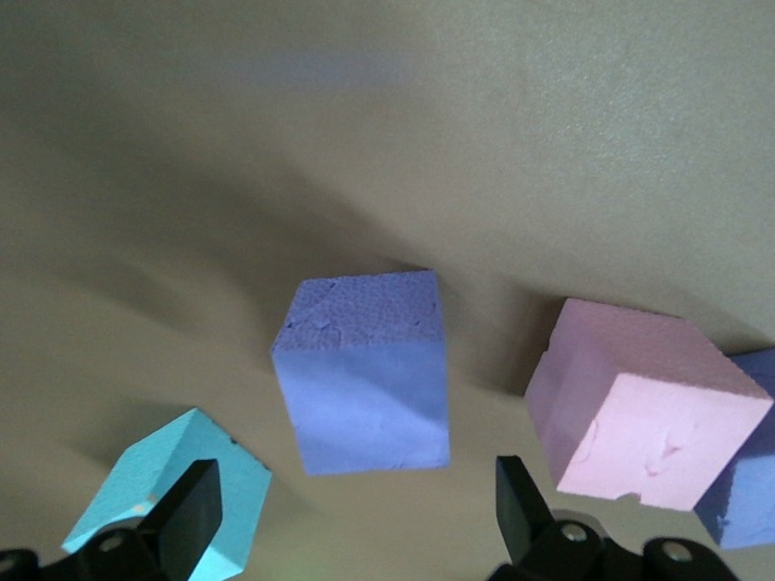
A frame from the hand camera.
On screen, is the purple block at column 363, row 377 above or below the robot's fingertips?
The purple block at column 363, row 377 appears above the robot's fingertips in the photo.
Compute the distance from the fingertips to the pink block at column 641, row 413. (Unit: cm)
I estimate 10.3 centimetres.
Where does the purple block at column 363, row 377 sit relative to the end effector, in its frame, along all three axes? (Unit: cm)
Should be 0.2 centimetres right, 3.0 centimetres up and 0.4 centimetres forward.
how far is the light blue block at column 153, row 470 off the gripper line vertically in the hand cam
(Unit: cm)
Should be 3.0 centimetres down.
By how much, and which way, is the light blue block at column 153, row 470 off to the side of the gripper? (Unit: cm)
10.0 centimetres left, roughly.
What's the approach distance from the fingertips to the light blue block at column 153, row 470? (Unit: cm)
Close to 5.2 centimetres.
